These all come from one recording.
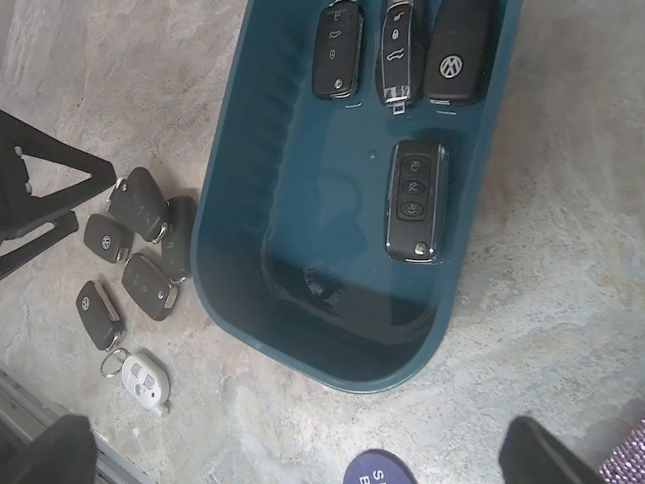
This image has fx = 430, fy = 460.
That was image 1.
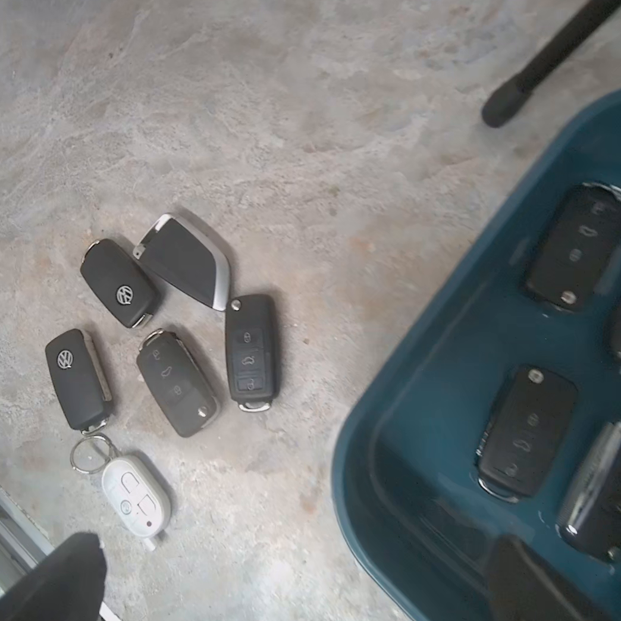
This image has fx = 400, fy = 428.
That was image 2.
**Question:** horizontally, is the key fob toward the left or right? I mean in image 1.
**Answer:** right

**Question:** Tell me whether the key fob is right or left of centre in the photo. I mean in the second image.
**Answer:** left

